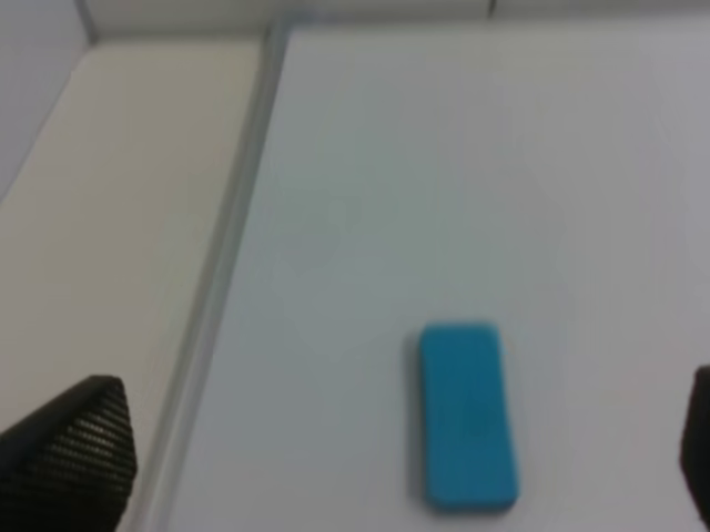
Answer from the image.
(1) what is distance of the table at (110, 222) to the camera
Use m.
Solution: 0.575 m, roughly.
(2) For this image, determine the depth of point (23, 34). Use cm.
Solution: Maybe 65.0 cm.
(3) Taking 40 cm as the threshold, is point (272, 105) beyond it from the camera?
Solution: Yes.
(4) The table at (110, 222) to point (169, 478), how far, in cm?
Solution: Just about 24.5 cm.
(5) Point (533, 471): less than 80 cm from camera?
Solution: Yes.
